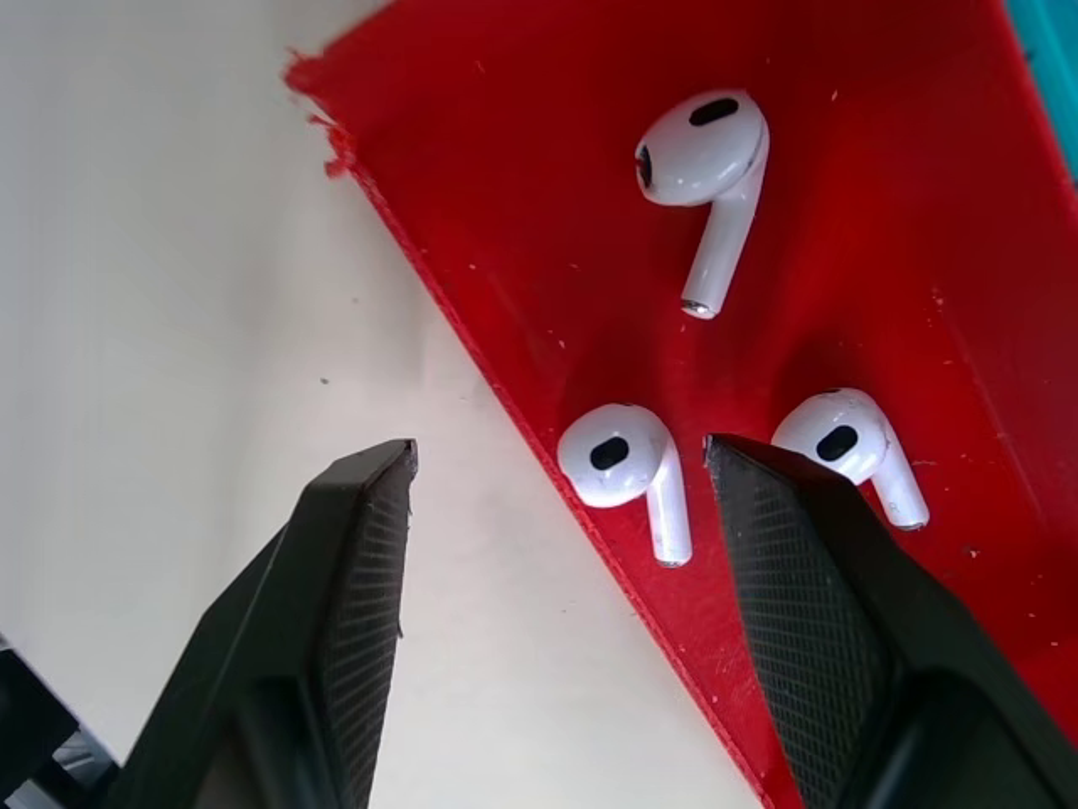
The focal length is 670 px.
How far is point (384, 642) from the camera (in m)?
0.083
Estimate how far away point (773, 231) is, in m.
0.116
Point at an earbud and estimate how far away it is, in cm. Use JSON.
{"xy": [701, 155], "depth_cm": 9.8}
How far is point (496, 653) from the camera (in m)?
0.141
